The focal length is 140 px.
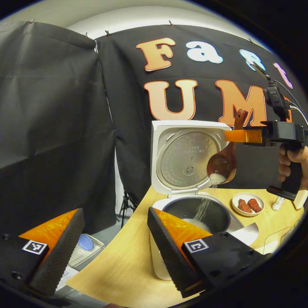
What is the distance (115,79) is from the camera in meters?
0.902

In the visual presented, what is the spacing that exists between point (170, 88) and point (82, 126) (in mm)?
629

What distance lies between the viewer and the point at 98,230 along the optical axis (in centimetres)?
104.6

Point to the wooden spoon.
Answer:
(222, 164)

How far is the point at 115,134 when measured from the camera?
1056 millimetres

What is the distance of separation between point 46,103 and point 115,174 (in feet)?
2.902

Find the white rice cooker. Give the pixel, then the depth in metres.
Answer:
(169,205), 0.395 metres

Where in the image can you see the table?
[122, 265]

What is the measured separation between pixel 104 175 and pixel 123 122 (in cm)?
49.3

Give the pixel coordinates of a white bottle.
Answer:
(278, 203)

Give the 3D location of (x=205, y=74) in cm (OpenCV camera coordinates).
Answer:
(37.6, -55.3, 69.0)

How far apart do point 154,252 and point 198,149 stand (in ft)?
1.147

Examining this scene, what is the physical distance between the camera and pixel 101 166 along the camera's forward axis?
0.899m

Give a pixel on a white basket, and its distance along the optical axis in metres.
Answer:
[83,253], 0.723 metres

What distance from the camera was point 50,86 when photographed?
436mm

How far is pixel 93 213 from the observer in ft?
2.893

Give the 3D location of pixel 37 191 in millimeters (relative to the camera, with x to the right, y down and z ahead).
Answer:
(-491, 195, 412)

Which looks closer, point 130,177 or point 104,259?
point 104,259

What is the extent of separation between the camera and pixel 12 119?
28.6 cm

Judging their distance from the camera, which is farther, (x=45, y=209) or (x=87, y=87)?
(x=87, y=87)

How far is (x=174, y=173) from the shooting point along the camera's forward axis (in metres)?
0.417

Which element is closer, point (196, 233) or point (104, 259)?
point (196, 233)
